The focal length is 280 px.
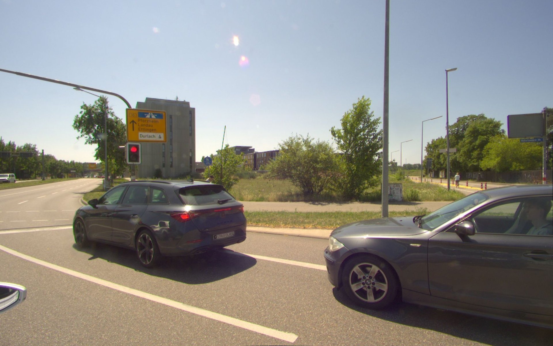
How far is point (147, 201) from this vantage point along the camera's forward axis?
510 cm

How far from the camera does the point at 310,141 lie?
18.3 m

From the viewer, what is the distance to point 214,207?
186 inches

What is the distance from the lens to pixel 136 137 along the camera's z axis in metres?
13.3

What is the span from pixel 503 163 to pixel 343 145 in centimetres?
4821

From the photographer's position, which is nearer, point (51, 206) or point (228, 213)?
point (228, 213)

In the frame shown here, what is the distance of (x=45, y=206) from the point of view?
15.5 m

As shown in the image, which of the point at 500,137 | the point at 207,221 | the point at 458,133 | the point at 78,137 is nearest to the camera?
the point at 207,221

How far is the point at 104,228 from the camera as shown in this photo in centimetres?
559

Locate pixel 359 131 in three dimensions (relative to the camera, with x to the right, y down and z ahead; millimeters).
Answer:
(5202, -2788, 17713)

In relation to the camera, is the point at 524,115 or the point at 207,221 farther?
the point at 524,115

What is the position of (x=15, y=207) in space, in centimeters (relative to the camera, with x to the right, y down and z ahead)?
(-1386, 150, 1498)

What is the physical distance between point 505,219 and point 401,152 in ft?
211

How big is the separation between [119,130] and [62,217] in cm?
2591

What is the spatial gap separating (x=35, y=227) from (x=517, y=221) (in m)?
12.2

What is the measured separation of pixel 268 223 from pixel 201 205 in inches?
143

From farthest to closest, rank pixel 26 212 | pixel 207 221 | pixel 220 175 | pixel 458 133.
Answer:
pixel 458 133 → pixel 220 175 → pixel 26 212 → pixel 207 221

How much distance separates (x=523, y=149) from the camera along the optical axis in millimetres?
46839

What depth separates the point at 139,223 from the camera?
4810 mm

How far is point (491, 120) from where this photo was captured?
56305 mm

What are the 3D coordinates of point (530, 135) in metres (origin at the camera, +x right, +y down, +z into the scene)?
(12.09, -1.97, 13.45)

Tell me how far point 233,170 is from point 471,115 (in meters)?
70.9

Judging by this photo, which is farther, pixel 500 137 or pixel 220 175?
pixel 500 137
